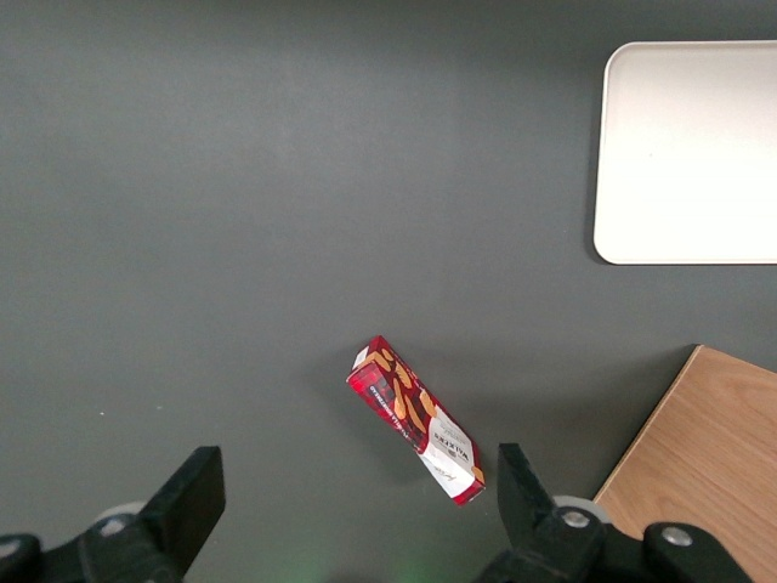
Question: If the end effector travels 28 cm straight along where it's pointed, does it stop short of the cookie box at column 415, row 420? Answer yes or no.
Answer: yes

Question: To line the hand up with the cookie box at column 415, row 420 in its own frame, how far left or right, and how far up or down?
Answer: Move the gripper 4.3 cm right and 16.0 cm down.

